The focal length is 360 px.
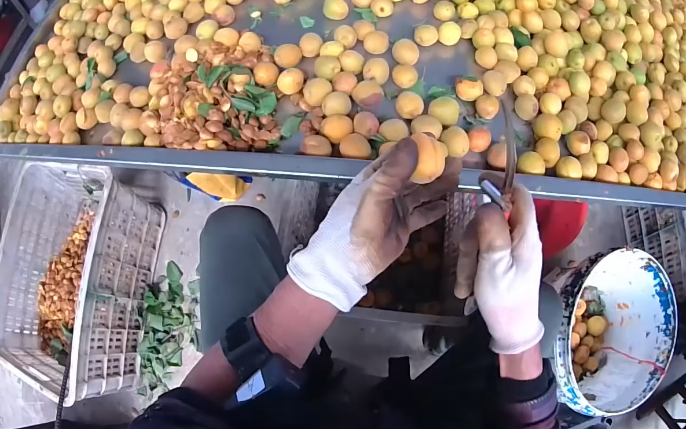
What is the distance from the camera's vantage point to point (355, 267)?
27.7 centimetres

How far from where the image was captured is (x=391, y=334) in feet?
2.652

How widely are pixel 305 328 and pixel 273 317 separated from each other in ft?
0.091

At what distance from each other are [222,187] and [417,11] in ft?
1.903

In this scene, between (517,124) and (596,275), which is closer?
(517,124)

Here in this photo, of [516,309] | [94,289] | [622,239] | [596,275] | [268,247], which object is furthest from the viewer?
[622,239]

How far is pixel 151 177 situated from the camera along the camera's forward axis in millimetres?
914

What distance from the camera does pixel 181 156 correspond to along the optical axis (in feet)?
1.454

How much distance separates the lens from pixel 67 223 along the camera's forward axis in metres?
0.844

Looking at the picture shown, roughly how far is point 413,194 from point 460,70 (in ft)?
1.284

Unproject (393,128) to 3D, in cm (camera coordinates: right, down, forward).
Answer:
(7.0, -11.6, 47.4)

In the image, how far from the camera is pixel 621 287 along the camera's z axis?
59.7 centimetres

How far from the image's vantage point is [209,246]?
44.3 centimetres

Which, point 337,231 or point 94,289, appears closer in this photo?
point 337,231

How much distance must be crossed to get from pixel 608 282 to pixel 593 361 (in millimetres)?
183

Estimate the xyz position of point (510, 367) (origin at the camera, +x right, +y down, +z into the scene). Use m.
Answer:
(0.145, 0.135, 0.264)

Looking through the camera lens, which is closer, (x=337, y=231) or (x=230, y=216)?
(x=337, y=231)

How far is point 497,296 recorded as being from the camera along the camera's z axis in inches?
9.75

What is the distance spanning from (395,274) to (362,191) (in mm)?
590

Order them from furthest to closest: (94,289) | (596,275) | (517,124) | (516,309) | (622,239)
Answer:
(622,239) > (596,275) > (94,289) > (517,124) > (516,309)

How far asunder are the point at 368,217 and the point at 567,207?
0.772 meters

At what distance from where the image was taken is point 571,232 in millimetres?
786

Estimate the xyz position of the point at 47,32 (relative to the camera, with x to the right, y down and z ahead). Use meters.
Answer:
(-0.789, -0.466, 0.601)
